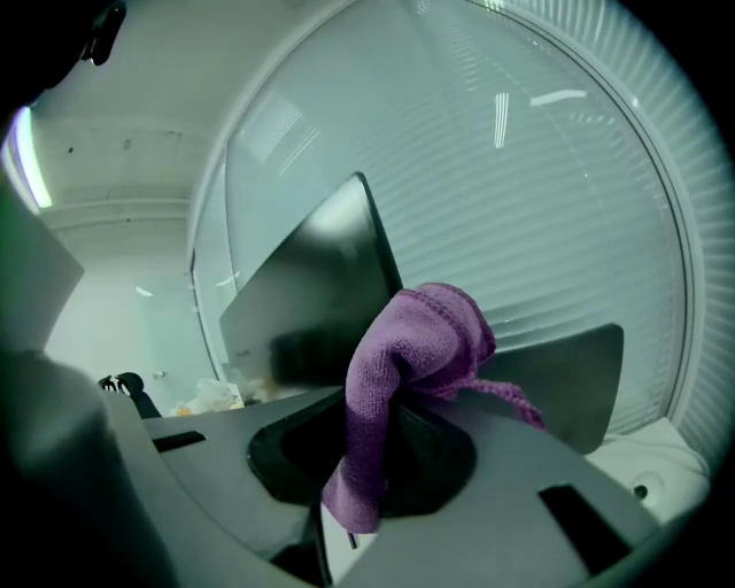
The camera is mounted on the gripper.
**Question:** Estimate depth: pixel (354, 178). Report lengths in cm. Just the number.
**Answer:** 10.4

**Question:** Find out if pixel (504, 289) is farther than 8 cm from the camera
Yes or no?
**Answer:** Yes

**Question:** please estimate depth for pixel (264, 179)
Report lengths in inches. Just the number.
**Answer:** 18.1

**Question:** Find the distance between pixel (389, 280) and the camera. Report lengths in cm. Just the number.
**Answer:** 9.9

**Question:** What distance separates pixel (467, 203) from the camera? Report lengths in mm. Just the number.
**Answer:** 192

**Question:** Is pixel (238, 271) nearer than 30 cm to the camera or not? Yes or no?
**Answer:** No

